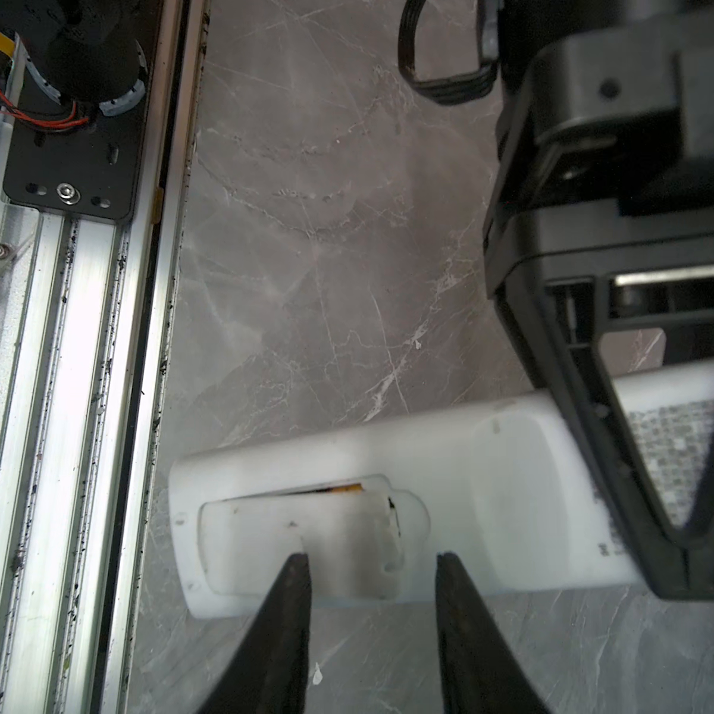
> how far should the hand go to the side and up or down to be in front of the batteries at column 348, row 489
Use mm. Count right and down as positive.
(-8, -4)
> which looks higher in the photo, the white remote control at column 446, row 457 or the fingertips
The white remote control at column 446, row 457.
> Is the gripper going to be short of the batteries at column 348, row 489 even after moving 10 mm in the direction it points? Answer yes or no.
Yes.
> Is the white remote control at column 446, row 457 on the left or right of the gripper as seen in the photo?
right
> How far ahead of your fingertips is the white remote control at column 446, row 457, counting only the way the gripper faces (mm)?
21
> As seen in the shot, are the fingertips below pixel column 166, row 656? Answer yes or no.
No.
